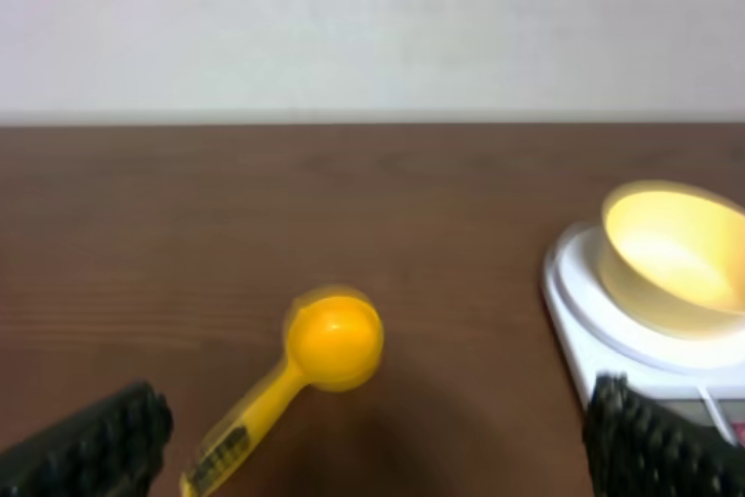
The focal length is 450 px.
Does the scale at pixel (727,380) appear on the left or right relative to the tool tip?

From what I can see, right.

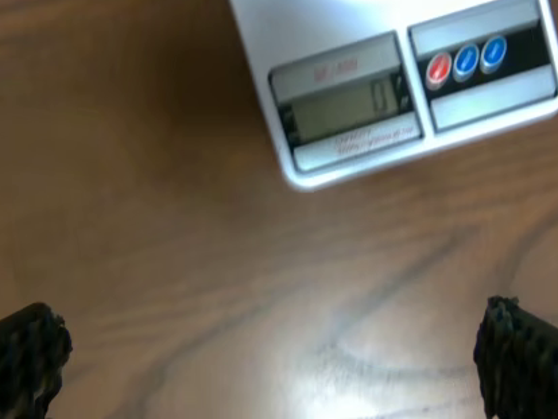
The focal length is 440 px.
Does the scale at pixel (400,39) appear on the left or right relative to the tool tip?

From what I can see, right.

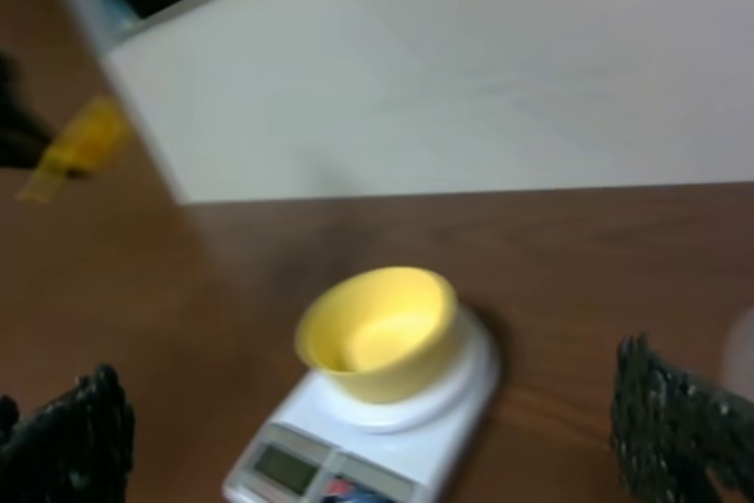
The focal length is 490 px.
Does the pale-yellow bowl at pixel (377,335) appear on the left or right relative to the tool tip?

From what I can see, right.

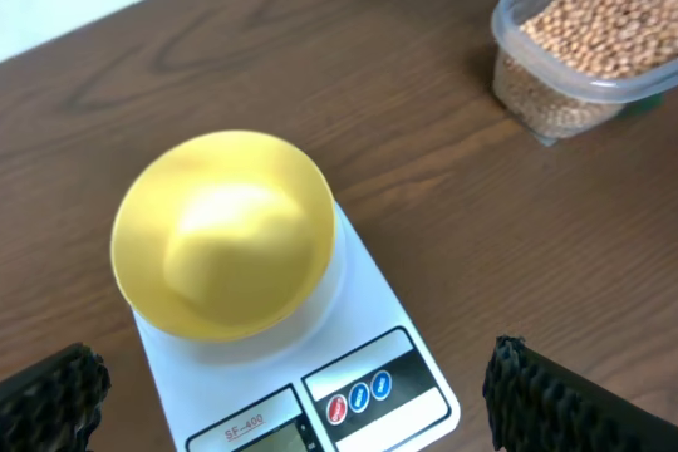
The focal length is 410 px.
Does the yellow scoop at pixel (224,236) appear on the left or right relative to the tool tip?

From what I can see, left.

